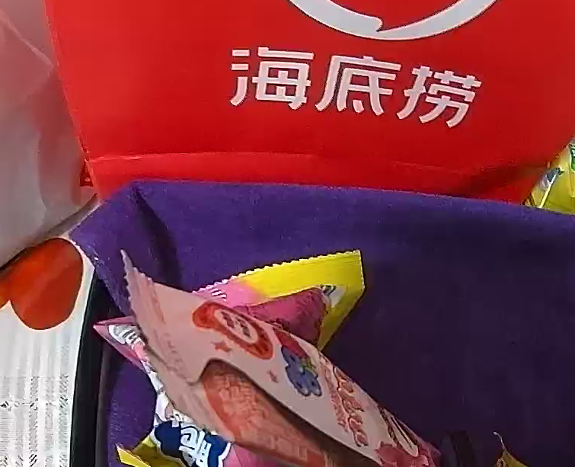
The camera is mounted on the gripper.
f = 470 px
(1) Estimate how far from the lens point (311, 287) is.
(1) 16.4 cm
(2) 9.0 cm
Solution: 1
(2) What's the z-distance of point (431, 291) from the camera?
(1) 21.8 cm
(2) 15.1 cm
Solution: 1
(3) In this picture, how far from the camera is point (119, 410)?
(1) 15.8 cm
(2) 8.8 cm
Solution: 1
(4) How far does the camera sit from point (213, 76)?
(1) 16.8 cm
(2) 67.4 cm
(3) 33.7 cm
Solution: 1
